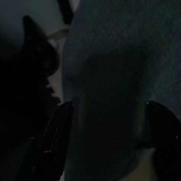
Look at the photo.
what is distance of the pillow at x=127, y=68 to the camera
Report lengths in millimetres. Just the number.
102

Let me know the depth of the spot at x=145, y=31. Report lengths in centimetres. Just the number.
9.3

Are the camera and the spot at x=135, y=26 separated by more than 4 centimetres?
yes

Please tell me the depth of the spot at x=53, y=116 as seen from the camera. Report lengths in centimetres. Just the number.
9.0

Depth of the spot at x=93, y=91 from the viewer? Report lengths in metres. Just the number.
0.117

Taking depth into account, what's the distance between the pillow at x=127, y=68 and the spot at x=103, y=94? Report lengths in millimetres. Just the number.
27

